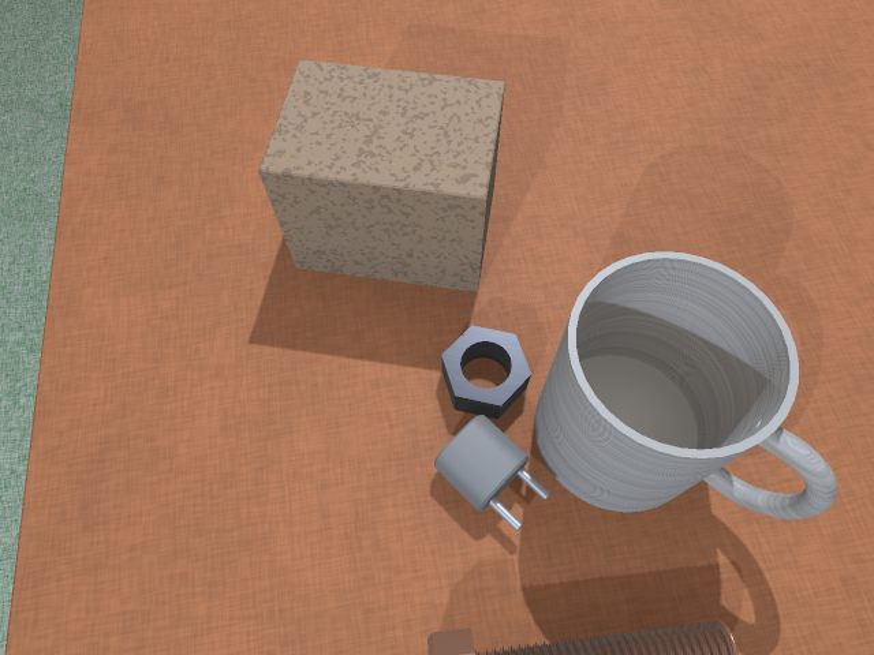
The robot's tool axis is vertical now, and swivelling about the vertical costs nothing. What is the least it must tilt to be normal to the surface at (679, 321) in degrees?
90
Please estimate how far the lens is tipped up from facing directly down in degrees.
27
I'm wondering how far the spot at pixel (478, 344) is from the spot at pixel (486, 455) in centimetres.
6
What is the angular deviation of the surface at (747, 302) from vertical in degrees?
0
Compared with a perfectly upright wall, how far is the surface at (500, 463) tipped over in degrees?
89
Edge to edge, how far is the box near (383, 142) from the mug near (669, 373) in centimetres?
6
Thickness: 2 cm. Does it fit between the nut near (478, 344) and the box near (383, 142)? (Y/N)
Y
